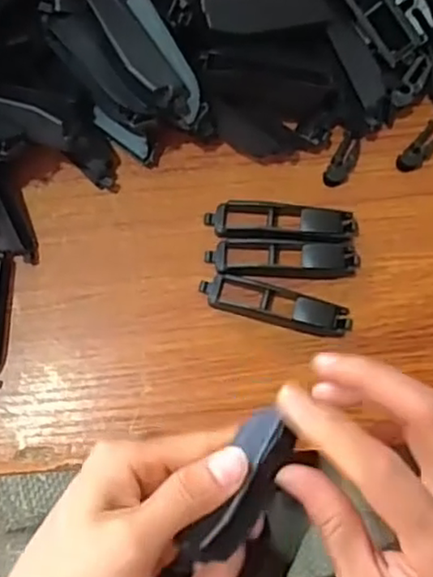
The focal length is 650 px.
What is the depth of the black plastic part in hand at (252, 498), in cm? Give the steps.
Opposite edges: (278, 409), (190, 565)
Actual size ≈ 7.2 cm
Apparent size = √((278 - 190)² + (565 - 409)²) = 179 px
Depth = focal length · actual size / apparent size = 650 · 7.2 / 179 = 26.1 cm
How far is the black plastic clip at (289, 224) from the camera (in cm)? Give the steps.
Opposite edges: (203, 218), (357, 224)
Actual size ≈ 8.2 cm
Apparent size = √((357 - 203)² + (224 - 218)²) = 154 px
Depth = focal length · actual size / apparent size = 650 · 8.2 / 154 = 34.6 cm
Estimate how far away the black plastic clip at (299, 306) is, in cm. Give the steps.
Opposite edges: (199, 284), (352, 326)
Actual size ≈ 8.3 cm
Apparent size = √((352 - 199)² + (326 - 284)²) = 159 px
Depth = focal length · actual size / apparent size = 650 · 8.3 / 159 = 33.9 cm
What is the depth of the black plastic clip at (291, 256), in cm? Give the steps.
Opposite edges: (205, 255), (359, 262)
Actual size ≈ 8.1 cm
Apparent size = √((359 - 205)² + (262 - 255)²) = 154 px
Depth = focal length · actual size / apparent size = 650 · 8.1 / 154 = 34.2 cm
